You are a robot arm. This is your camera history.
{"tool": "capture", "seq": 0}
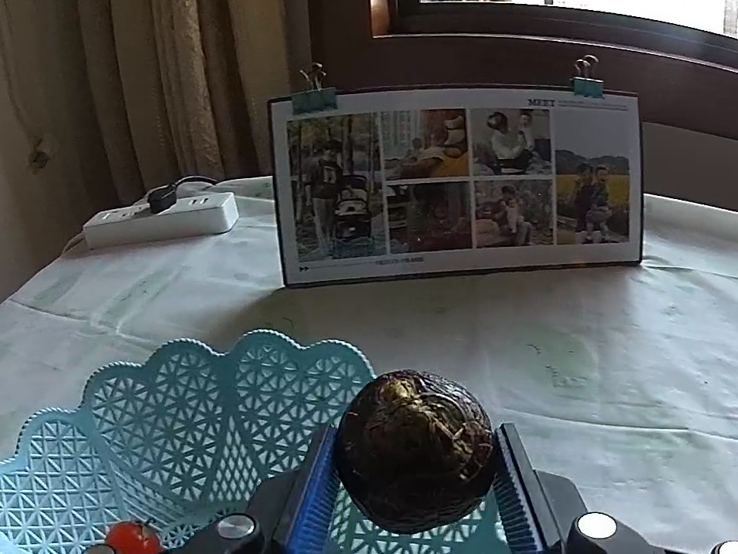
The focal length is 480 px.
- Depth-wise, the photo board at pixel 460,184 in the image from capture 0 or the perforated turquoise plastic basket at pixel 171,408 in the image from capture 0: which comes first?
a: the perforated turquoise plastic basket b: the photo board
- a
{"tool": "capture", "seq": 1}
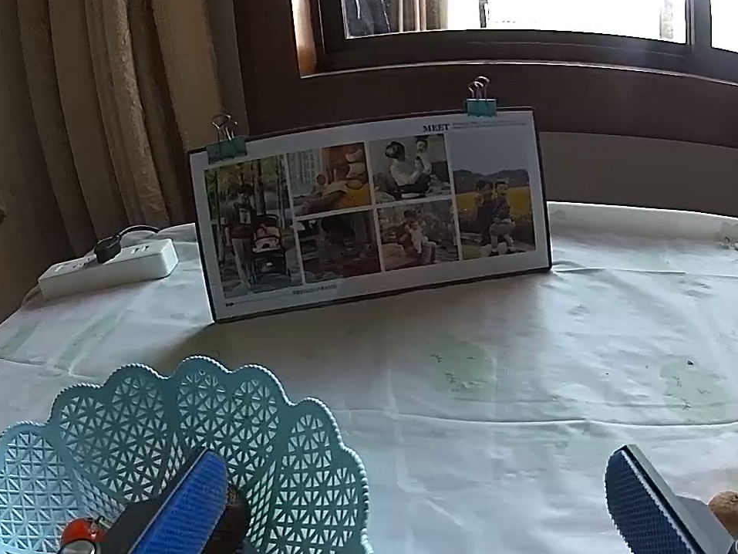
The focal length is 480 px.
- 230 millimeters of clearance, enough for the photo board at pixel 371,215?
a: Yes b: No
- a
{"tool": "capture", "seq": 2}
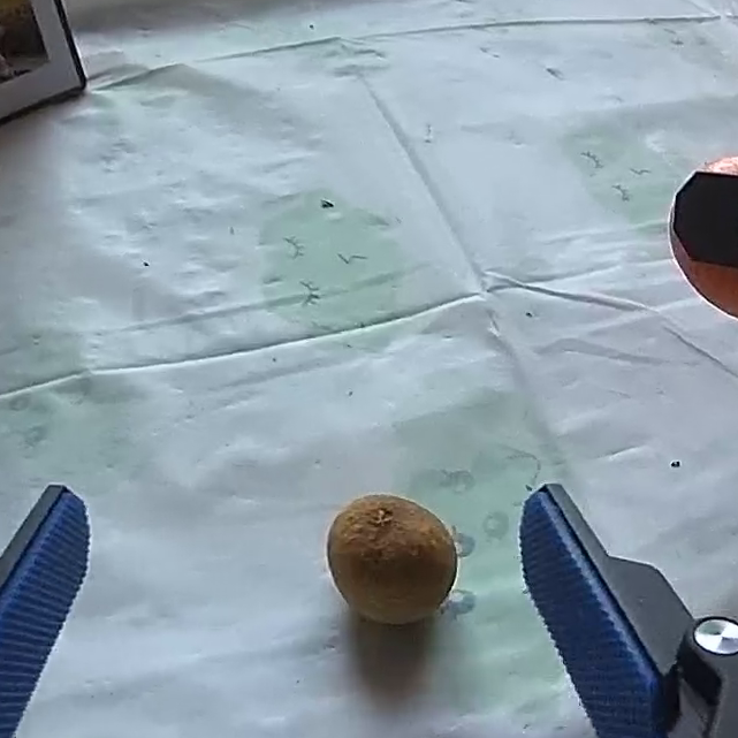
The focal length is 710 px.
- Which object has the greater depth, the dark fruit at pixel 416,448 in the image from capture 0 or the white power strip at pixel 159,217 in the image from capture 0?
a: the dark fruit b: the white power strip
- b
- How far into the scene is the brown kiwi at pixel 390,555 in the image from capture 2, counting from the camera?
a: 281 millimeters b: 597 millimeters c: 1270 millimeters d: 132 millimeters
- d
